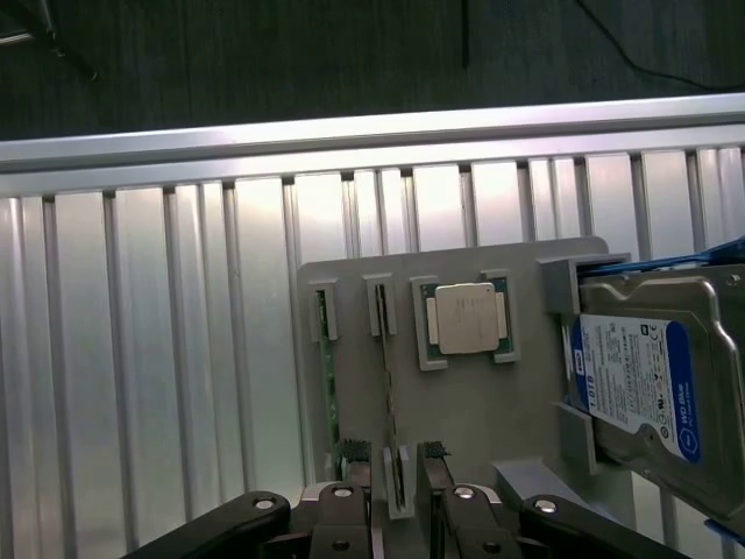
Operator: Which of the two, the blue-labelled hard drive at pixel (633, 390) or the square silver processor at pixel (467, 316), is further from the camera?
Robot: square silver processor
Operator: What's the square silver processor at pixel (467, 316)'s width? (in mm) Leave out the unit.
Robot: 37
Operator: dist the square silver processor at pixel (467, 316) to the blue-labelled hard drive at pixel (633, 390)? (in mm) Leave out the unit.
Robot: 99
